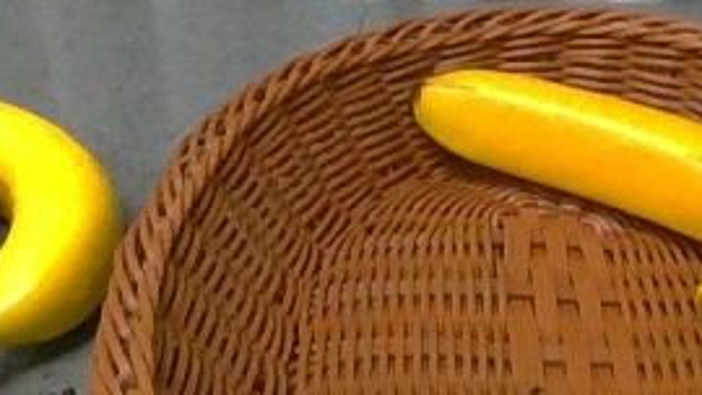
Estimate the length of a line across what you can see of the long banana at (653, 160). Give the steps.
True size ≈ 3.9 cm
Edge pixels: (631, 212), (673, 115)
Size in pixels = √((673 - 631)² + (212 - 115)²) = 106 px
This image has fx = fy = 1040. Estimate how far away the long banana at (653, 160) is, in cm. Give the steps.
Depth = focal length × true size / size in pixels = 1040 × 3.9 / 106 = 38.3 cm
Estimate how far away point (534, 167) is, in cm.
39.8
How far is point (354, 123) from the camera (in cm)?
40.5
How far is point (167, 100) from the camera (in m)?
0.517
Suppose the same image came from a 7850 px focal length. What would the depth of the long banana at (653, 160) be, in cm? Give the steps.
Depth = focal length × true size / size in pixels = 7850 × 3.9 / 106 = 288.8 cm
